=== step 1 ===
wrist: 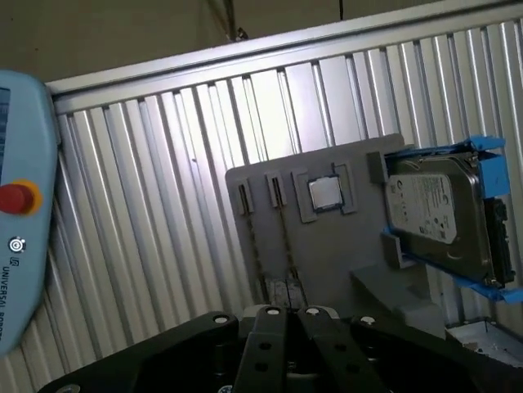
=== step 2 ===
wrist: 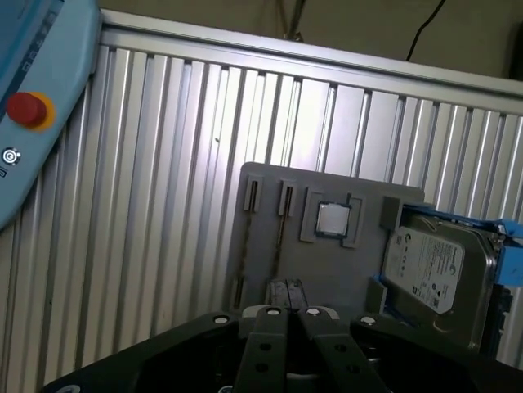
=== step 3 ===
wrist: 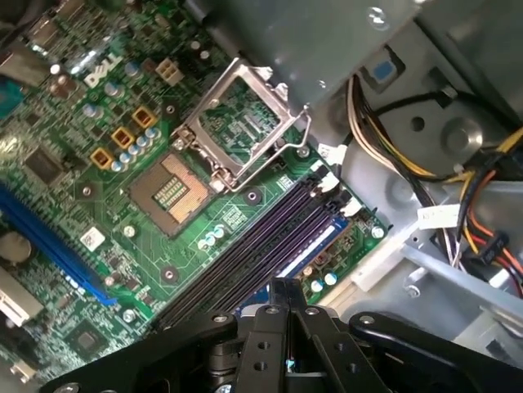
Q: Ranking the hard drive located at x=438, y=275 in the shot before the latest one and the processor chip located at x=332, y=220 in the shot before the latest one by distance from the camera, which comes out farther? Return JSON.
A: {"estimate": "processor chip"}
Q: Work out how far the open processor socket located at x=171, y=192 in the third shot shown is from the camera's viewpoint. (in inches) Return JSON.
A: {"estimate_in": 8.1}
